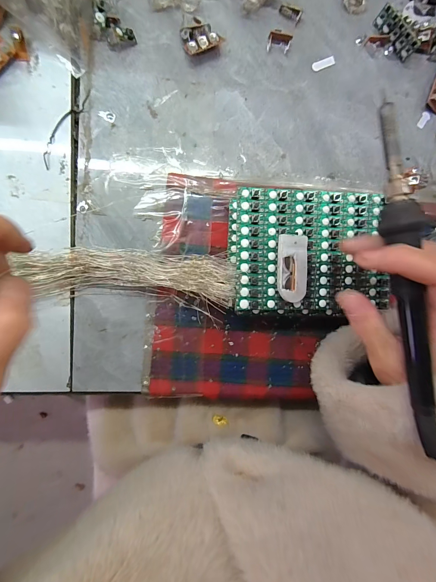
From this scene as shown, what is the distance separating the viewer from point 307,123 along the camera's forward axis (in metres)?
0.263

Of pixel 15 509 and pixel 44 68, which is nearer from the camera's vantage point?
pixel 44 68

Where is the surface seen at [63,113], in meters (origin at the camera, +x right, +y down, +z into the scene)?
(-0.131, -0.151, 0.234)

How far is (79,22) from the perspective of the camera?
0.226m

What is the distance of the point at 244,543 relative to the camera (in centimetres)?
15.2

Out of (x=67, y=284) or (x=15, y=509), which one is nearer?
(x=67, y=284)

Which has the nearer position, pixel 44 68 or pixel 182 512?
pixel 182 512

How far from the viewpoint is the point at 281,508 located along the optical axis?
16.9 centimetres

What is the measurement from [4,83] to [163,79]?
0.429 ft

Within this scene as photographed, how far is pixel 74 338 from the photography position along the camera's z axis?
25.1 centimetres

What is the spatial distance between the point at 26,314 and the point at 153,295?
12.2cm

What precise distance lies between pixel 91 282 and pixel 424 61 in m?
0.383

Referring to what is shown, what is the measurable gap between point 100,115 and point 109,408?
1.049 ft

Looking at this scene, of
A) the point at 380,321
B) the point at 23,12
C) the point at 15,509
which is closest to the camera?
the point at 380,321

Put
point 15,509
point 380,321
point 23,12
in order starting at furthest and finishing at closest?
point 15,509 > point 23,12 > point 380,321

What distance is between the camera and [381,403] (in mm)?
174

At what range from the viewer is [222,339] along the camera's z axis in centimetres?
26.3

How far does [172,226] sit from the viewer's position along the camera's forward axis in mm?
252

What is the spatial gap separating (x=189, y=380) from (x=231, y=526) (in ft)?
0.385

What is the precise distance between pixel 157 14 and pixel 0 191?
0.204 m

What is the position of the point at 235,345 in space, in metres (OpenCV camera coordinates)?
(0.016, 0.052, 0.264)

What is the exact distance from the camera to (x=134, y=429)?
1.072 ft

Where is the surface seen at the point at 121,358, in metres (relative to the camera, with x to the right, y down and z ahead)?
(-0.090, 0.062, 0.256)
